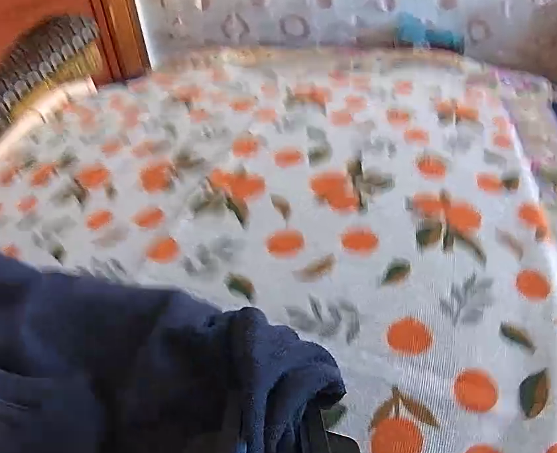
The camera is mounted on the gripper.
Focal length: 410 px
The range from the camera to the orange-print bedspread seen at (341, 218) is 19.5 cm.
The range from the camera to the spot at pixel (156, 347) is 13.3 cm.
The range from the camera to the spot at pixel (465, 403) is 11.7 cm.
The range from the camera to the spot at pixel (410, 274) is 16.2 cm.
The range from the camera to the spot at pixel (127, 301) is 15.4 cm.
